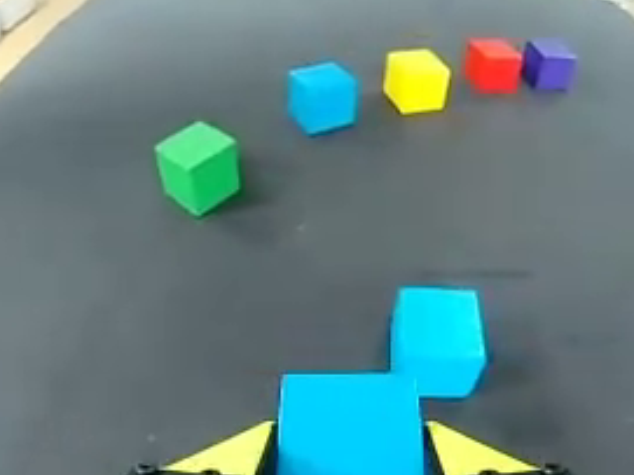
With two side-by-side cameras at this spot, which would have the smaller pixel offset between views: the yellow cube at (417,80) or the small solid blue cube at (349,471)?
=> the yellow cube
If a reach ended at the small solid blue cube at (349,471) instead of the purple cube at (548,57), which way must the arm go to fix it, right or left?
=> right
Should I tell a person facing the camera to turn to their right from the small solid blue cube at (349,471) to find the purple cube at (548,57)?
=> no
If the robot collected items in top-down order as shown in the photo, which of the small solid blue cube at (349,471) or the purple cube at (548,57) would be collected earlier?
=> the purple cube
If the camera were centred on the yellow cube at (417,80) and should pan to centre the green cube at (200,155), which pan direction would be an error, left or right?
=> right
If the robot exchanged the positions of the yellow cube at (417,80) and the green cube at (200,155), would the yellow cube at (417,80) appear on the right or left of the green cube at (200,155)?
=> left
